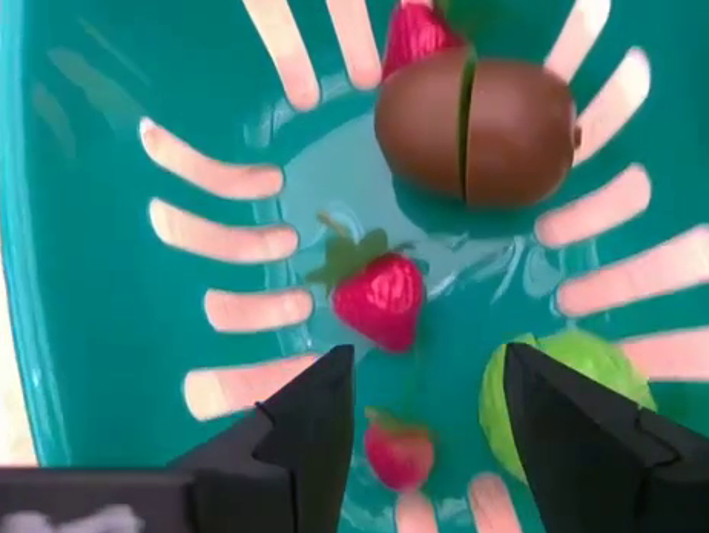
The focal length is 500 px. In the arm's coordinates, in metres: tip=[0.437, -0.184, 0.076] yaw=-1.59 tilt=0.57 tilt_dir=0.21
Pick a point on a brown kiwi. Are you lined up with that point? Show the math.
Brown kiwi: at (473, 131)
Where the gripper would land: (437, 369)
Error right in the image ≈ 0.013 m
Error up in the image ≈ 0.064 m
Image right, in the arm's axes = (cos(yaw), sin(yaw)) = (cos(-1.59), sin(-1.59)) = (-0.019, -1.000)
Image up, in the arm's axes = (-sin(yaw), cos(yaw)) = (1.000, -0.019)
Move = error right · image right + error up · image up = 0.013 · (-0.019, -1.000) + 0.064 · (1.000, -0.019) = (0.064, -0.014) m
Target = tip + move = (0.437, -0.184) + (0.064, -0.014) = (0.501, -0.198) m
Length of the move = √(0.064² + (-0.014)²) = 0.066 m
Lined up (within 0.02 m)? 0.066 ≥ 0.02, so no
